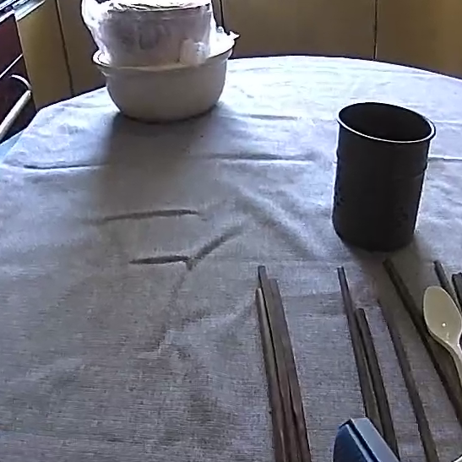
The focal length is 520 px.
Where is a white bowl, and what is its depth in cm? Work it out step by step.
Pixel: (157, 95)
Endpoints: (107, 90), (225, 77)
Apparent span = sqrt((225 - 107)^2 + (90 - 77)^2) = 119 px
Real span ≈ 15.3 cm
Depth = focal length * real span / apparent span = 520 * 15.3 / 119 = 66.9 cm
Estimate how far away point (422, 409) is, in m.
0.287
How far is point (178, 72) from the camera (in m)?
0.583
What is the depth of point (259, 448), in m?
0.288
